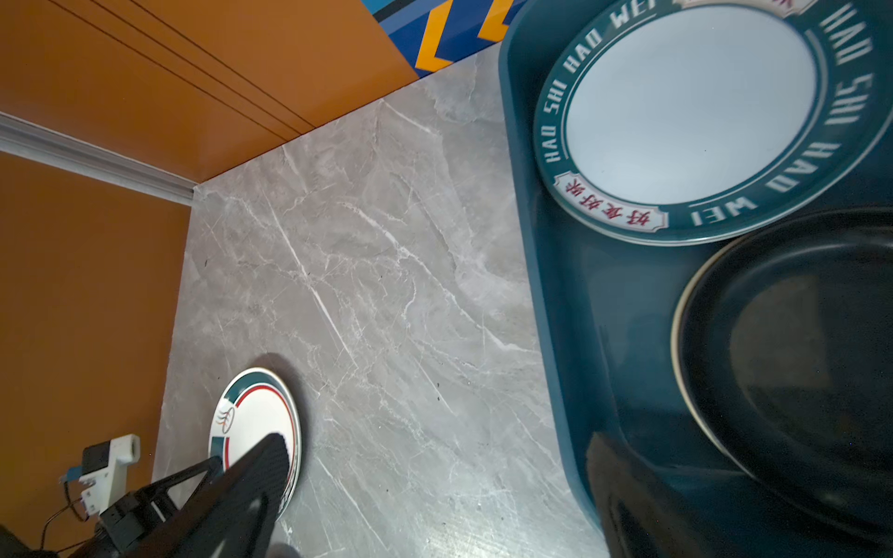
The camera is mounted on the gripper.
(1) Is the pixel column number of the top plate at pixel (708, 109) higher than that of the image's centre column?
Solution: yes
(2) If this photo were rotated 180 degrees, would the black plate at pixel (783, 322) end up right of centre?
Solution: no
